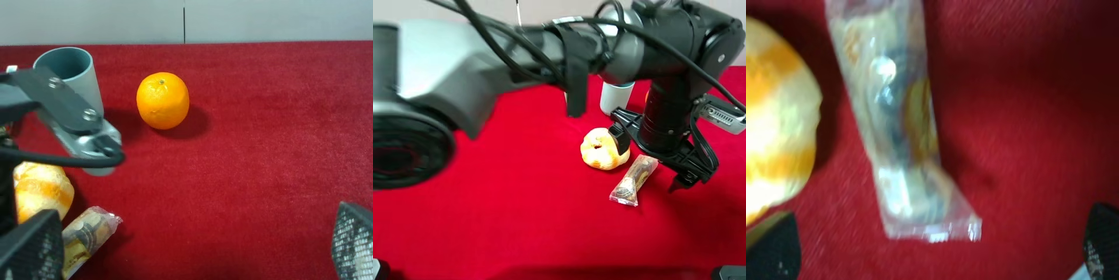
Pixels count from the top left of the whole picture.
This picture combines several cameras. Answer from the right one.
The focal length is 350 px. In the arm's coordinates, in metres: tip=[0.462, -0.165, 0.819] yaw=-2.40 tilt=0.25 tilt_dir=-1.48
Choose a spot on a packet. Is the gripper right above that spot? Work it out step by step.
Packet: at (775, 133)
Going straight down, the gripper lands at: (927, 186)
Gap right in the image ~ -0.066 m
Gap up in the image ~ 0.028 m
Image right, in the arm's axes = (cos(yaw), sin(yaw)) = (cos(-2.40), sin(-2.40)) = (-0.737, -0.675)
Image up, in the arm's axes = (-sin(yaw), cos(yaw)) = (0.675, -0.737)
Move = gap right * image right + gap up * image up = -0.066 * (-0.737, -0.675) + 0.028 * (0.675, -0.737) = (0.068, 0.024) m
Target = tip + move = (0.462, -0.165) + (0.068, 0.024) = (0.530, -0.141) m
Length of the move = sqrt(0.068**2 + 0.024**2) = 0.072 m
Lined up (within 0.02 m)? 0.072 >= 0.02, so no
